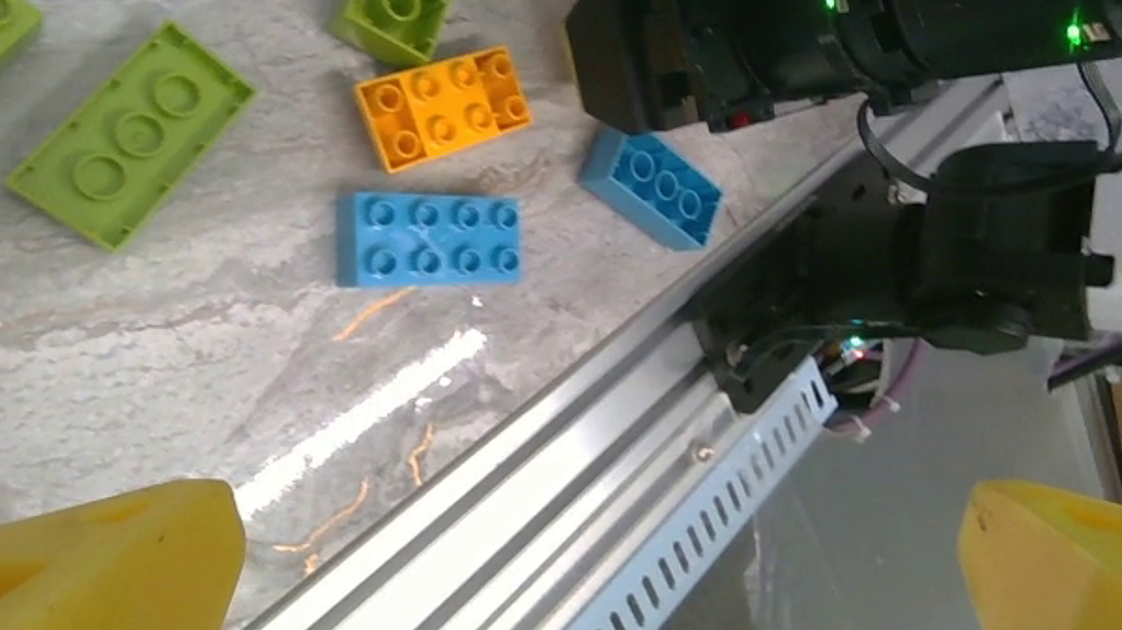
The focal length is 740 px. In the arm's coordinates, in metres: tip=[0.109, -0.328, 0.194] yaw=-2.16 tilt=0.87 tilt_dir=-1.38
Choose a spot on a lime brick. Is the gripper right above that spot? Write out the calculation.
Lime brick: pixel (397, 0)
Where the gripper would land: (237, 409)
Gap right in the image ≈ 0.039 m
Gap up in the image ≈ 0.138 m
Image right, in the arm's axes = (cos(yaw), sin(yaw)) = (cos(-2.16), sin(-2.16)) = (-0.556, -0.831)
Image up, in the arm's axes = (-sin(yaw), cos(yaw)) = (0.831, -0.556)
Move = gap right × image right + gap up × image up = 0.039 × (-0.556, -0.831) + 0.138 × (0.831, -0.556) = (0.093, -0.109) m
New position = tip + move = (0.109, -0.328) + (0.093, -0.109) = (0.202, -0.437) m
Length of the move = √(0.093² + (-0.109)²) = 0.143 m
Lined up (within 0.02 m)? 0.143 ≥ 0.02, so no
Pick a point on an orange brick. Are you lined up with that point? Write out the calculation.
Orange brick: pixel (444, 107)
Where the gripper would land: (237, 409)
Gap right in the image ≈ 0.058 m
Gap up in the image ≈ 0.104 m
Image right, in the arm's axes = (cos(yaw), sin(yaw)) = (cos(-2.16), sin(-2.16)) = (-0.556, -0.831)
Image up, in the arm's axes = (-sin(yaw), cos(yaw)) = (0.831, -0.556)
Move = gap right × image right + gap up × image up = 0.058 × (-0.556, -0.831) + 0.104 × (0.831, -0.556) = (0.054, -0.106) m
New position = tip + move = (0.109, -0.328) + (0.054, -0.106) = (0.163, -0.434) m
Length of the move = √(0.054² + (-0.106)²) = 0.119 m
Lined up (within 0.02 m)? 0.119 ≥ 0.02, so no
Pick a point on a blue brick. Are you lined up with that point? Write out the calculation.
Blue brick: pixel (432, 240)
Where the gripper would land: (237, 409)
Gap right in the image ≈ 0.057 m
Gap up in the image ≈ 0.056 m
Image right, in the arm's axes = (cos(yaw), sin(yaw)) = (cos(-2.16), sin(-2.16)) = (-0.556, -0.831)
Image up, in the arm's axes = (-sin(yaw), cos(yaw)) = (0.831, -0.556)
Move = gap right × image right + gap up × image up = 0.057 × (-0.556, -0.831) + 0.056 × (0.831, -0.556) = (0.015, -0.079) m
New position = tip + move = (0.109, -0.328) + (0.015, -0.079) = (0.124, -0.407) m
Length of the move = √(0.015² + (-0.079)²) = 0.080 m
Lined up (within 0.02 m)? 0.080 ≥ 0.02, so no
